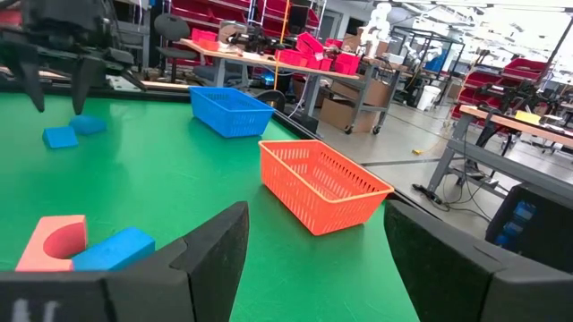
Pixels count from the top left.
Input: depth of the surface at (131, 192)
Output: 0.32 m
Input: I'd like the distance from the camera to the surface at (248, 40).
Output: 2.34 m
Input: The surface at (522, 64) from the surface at (309, 213), distance?
Output: 3.67 m
Input: ok so the surface at (255, 115) and the surface at (309, 213), which one is further away from the camera in this shot
Output: the surface at (255, 115)
Input: depth of the surface at (415, 60)
Output: 4.27 m
